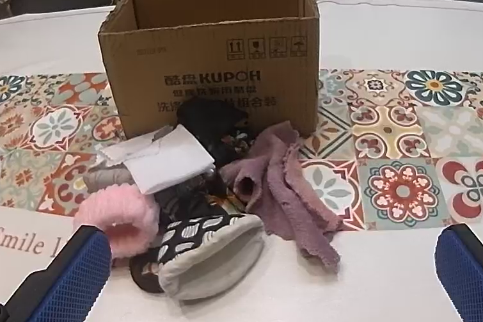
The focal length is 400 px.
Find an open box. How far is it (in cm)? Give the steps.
Position in the image: (210, 55)
Endpoints: (102, 58), (319, 54)
Size in pixels = sqrt((319 - 102)^2 + (58 - 54)^2) = 217 px
True size: about 23.2 cm
Distance = focal length * true size / size in pixels = 400 * 23.2 / 217 = 42.8 cm
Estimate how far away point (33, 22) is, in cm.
83.9
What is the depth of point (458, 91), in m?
0.541
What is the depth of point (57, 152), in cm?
47.0
